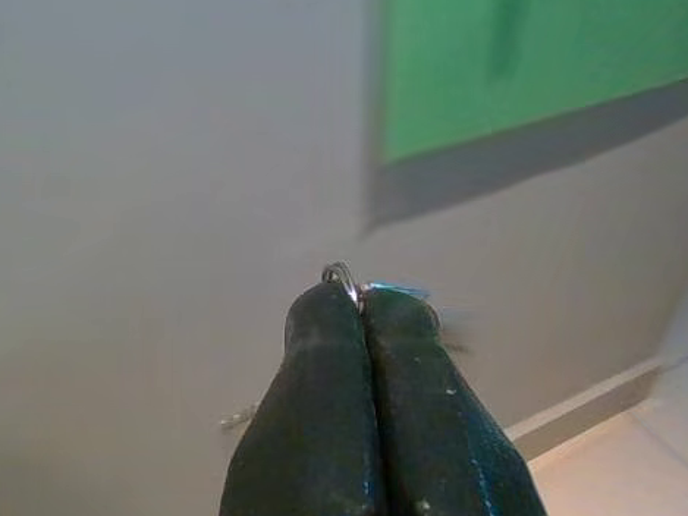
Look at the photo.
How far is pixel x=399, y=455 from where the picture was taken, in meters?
~0.061 meters.
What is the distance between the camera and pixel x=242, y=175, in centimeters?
~44.5 centimeters.
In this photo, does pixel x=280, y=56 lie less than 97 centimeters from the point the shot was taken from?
Yes.
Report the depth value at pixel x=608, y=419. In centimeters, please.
~100.2 centimeters.
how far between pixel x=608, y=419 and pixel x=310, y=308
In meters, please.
~1.046 meters.
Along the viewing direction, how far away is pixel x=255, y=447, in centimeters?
~6.5 centimeters.
